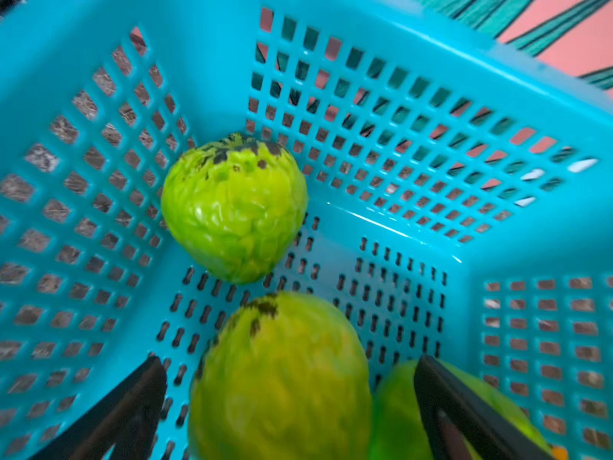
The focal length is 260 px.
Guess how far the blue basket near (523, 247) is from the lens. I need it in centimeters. The blue basket near (523, 247) sits about 16cm away.
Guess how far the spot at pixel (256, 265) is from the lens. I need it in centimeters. The spot at pixel (256, 265) sits about 12cm away.
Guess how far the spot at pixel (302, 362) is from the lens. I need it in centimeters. The spot at pixel (302, 362) sits about 8cm away.
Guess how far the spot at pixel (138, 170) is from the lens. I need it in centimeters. The spot at pixel (138, 170) sits about 11cm away.
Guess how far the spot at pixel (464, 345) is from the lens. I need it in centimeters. The spot at pixel (464, 345) sits about 18cm away.
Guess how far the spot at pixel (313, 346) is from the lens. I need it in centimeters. The spot at pixel (313, 346) sits about 9cm away.
